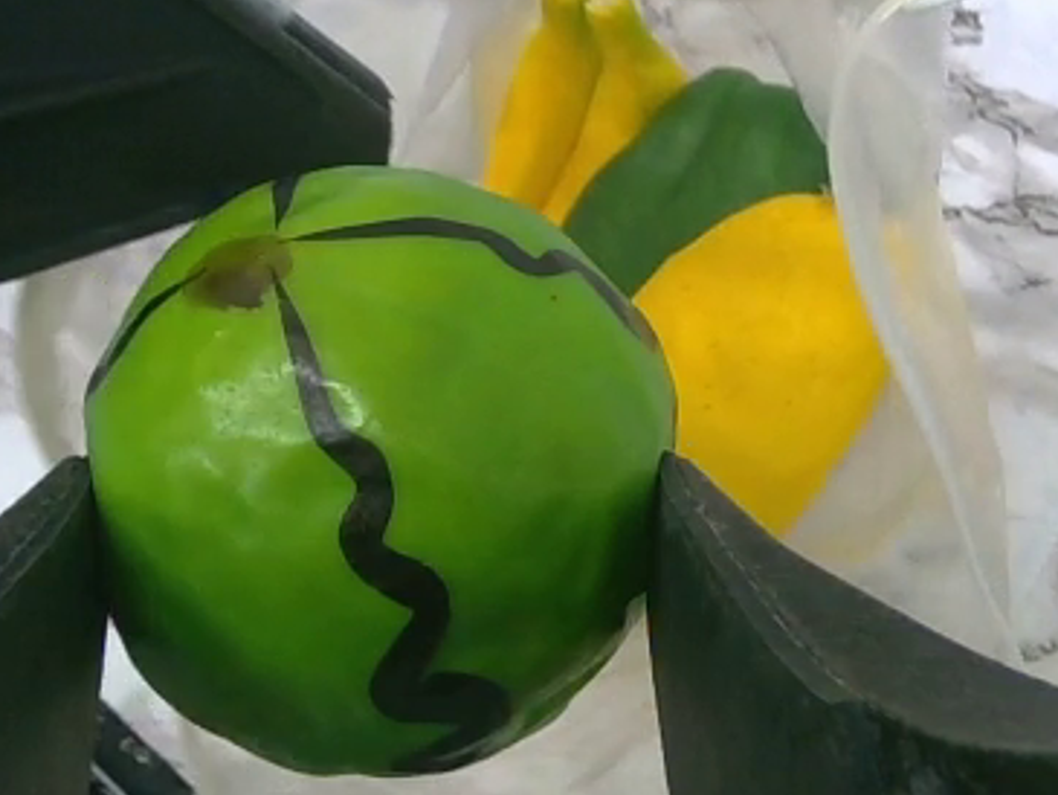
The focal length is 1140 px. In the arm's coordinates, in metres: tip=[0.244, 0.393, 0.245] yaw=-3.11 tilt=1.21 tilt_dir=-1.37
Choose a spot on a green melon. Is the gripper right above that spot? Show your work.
Green melon: pixel (375, 459)
Spot straight below the gripper: (393, 487)
Gap right in the image ≈ 0.014 m
Gap up in the image ≈ -0.003 m
Image right, in the arm's axes = (cos(yaw), sin(yaw)) = (cos(-3.11), sin(-3.11)) = (-1.000, -0.032)
Image up, in the arm's axes = (-sin(yaw), cos(yaw)) = (0.032, -1.000)
Move = gap right × image right + gap up × image up = 0.014 × (-1.000, -0.032) + (-0.003) × (0.032, -1.000) = (-0.014, 0.003) m
Target = tip + move = (0.244, 0.393) + (-0.014, 0.003) = (0.230, 0.396) m
Distance to move = √((-0.014)² + 0.003²) = 0.014 m
Lined up (within 0.02 m)? 0.014 < 0.02, so yes
